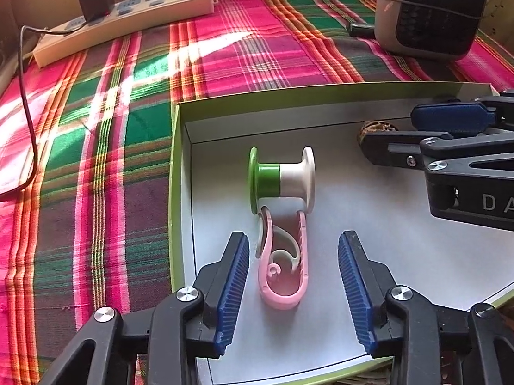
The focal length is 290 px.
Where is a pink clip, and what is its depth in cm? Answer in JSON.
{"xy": [283, 269], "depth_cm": 12.1}
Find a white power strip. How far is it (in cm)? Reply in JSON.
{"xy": [185, 2], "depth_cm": 28.0}
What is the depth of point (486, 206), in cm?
7.2
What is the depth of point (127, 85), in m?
0.22
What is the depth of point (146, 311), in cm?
7.3
